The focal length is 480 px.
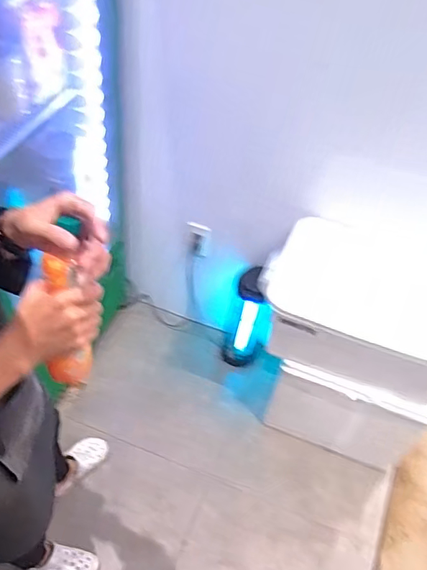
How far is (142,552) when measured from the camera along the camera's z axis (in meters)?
1.287

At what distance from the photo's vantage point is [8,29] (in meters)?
1.235

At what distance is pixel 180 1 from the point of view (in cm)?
150.4

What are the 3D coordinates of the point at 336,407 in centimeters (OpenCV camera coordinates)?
(37.8, 39.3, 150.9)

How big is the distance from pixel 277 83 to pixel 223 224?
17.20 inches

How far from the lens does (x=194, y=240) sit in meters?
1.737

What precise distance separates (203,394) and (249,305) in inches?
14.22

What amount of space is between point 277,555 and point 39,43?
153.3 cm

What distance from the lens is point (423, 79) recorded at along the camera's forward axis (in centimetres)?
151.2

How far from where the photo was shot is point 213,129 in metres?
1.700

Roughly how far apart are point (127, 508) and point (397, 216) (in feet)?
4.081

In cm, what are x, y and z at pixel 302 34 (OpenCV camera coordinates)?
(22.9, -64.9, 157.7)

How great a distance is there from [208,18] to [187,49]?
0.090m

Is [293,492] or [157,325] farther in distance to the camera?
[157,325]

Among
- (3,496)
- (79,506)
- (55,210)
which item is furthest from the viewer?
(79,506)

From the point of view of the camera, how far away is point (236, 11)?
154.6 cm

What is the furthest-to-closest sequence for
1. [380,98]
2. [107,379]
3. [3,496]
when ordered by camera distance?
[107,379], [380,98], [3,496]

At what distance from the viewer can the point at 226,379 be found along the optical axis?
1803 millimetres

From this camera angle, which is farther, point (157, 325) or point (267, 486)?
point (157, 325)

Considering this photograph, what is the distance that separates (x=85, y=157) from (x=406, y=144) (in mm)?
924

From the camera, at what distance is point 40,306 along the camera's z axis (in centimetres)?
58.5

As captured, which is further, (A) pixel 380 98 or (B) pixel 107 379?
(B) pixel 107 379

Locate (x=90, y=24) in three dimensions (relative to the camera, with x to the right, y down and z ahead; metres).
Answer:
(-0.313, -0.605, 1.347)
